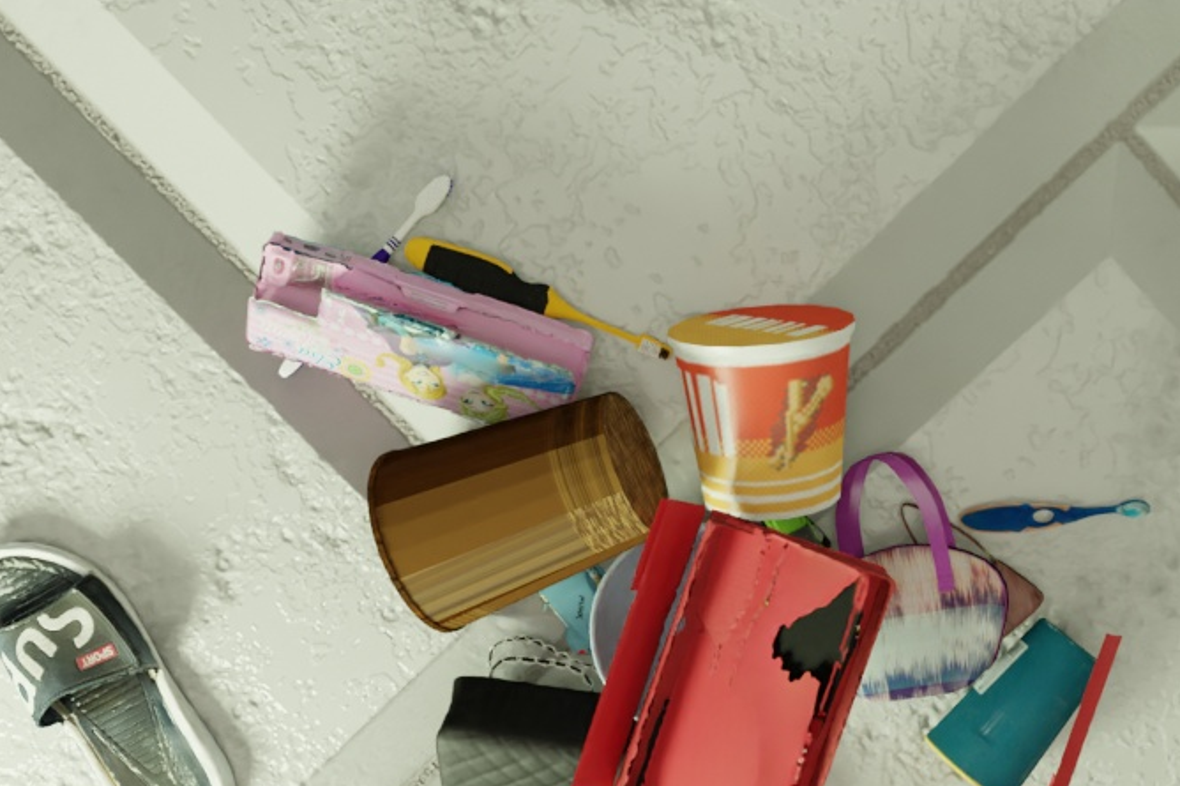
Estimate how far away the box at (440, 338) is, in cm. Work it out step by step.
Opposite edges: (254, 286), (578, 389)
Actual size ≈ 23.2 cm
Apparent size = √((578 − 254)² + (389 − 286)²) = 340 px
Focal length ≈ 1620 px
Distance from the camera = focal length × actual size / apparent size = 1620 × 23.2 / 340 = 110.5 cm
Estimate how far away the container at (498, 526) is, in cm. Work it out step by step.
Opposite edges: (378, 553), (663, 475)
Actual size ≈ 20.0 cm
Apparent size = √((663 − 378)² + (553 − 475)²) = 295 px
Distance from the camera = focal length × actual size / apparent size = 1620 × 20.0 / 295 = 109.8 cm
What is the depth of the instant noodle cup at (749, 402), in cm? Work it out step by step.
Opposite edges: (778, 304), (778, 527)
Actual size ≈ 15.0 cm
Apparent size = 527 − 304 = 223 px
Distance from the camera = focal length × actual size / apparent size = 1620 × 15.0 / 223 = 109.0 cm
